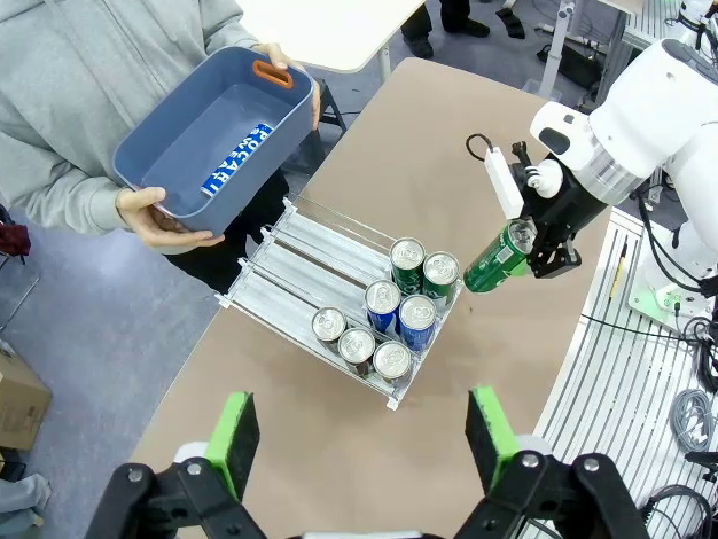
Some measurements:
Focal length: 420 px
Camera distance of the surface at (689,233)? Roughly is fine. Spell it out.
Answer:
Sixty-two centimetres.
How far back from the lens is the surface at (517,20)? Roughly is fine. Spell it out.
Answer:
Two hundred twenty-nine centimetres.
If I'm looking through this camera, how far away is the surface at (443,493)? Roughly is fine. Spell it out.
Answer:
Fifty-eight centimetres.
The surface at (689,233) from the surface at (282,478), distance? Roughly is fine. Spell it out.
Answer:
Eighty-eight centimetres.
